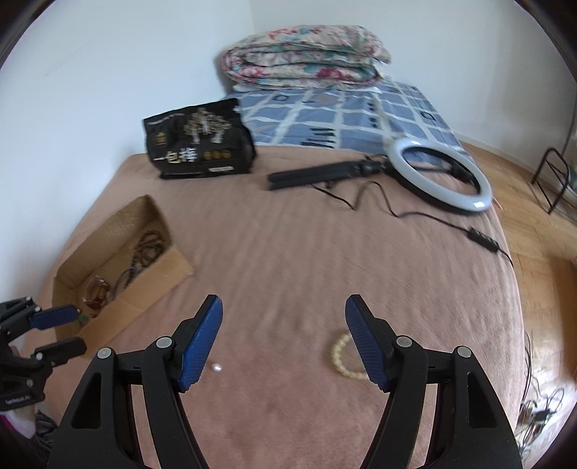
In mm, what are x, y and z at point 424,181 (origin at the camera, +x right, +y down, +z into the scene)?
(239, -99, 312)

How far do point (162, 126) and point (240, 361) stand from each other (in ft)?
1.448

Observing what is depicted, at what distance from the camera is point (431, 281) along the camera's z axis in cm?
24.0

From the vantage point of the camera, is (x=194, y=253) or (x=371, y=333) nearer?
(x=371, y=333)

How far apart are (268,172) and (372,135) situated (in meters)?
0.309

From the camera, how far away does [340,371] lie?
0.193 metres

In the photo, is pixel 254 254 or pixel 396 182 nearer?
pixel 254 254

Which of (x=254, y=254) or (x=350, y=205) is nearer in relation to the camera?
(x=254, y=254)

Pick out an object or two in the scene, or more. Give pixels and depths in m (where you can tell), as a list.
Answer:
- ring light (440,173)
- tiny white bead (216,367): 0.204 m
- cream bracelet (338,360)
- folded floral quilt (307,58): 0.714 m

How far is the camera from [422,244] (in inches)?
10.85

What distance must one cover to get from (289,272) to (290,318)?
61mm

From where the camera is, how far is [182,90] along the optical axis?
67.8 cm

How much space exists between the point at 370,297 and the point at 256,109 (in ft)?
2.347

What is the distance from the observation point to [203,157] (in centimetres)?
39.6

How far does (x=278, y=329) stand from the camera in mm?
233

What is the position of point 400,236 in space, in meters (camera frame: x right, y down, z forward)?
(0.167, -0.004, 0.289)

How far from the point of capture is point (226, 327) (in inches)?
9.40

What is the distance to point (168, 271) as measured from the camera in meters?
0.252
